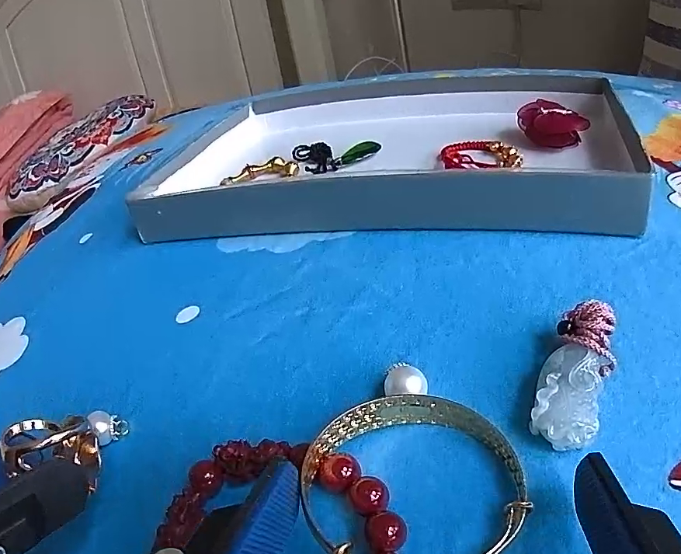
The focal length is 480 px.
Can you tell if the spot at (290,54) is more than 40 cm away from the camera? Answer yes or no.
yes
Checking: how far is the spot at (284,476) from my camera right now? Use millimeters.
107 mm
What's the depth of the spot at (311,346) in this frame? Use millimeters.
186 mm
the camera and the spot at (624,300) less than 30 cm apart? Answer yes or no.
yes
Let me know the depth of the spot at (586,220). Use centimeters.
19.3 cm
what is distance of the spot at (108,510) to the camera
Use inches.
5.8 in
